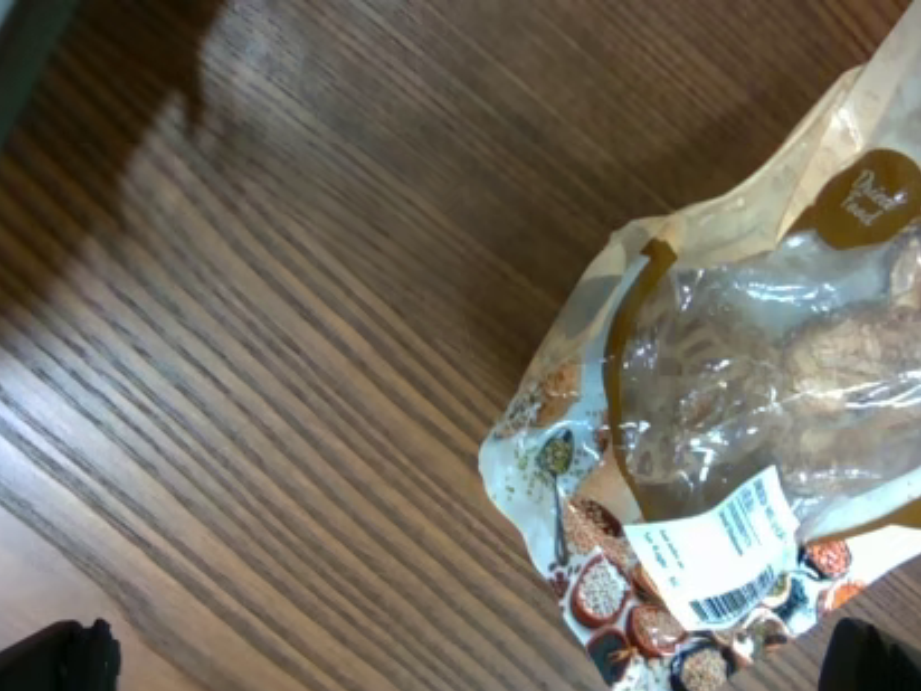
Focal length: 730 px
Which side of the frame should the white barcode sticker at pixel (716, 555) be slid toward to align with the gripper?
left
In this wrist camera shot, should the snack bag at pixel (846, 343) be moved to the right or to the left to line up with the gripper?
left
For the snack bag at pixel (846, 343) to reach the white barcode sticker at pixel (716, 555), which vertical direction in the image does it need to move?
down
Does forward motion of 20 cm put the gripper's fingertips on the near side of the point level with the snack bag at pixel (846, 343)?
No.
